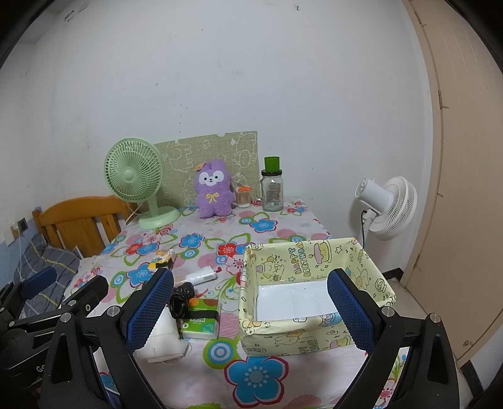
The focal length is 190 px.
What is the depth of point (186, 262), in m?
0.441
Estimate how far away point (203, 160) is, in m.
0.731
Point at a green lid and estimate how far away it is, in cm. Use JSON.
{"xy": [271, 161], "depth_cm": 61.8}
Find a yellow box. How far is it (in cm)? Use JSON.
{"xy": [301, 261], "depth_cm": 32.1}
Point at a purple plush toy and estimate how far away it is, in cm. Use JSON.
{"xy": [212, 183], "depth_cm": 66.3}
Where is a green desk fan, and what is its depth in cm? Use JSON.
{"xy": [133, 164], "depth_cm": 49.4}
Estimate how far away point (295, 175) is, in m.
0.778
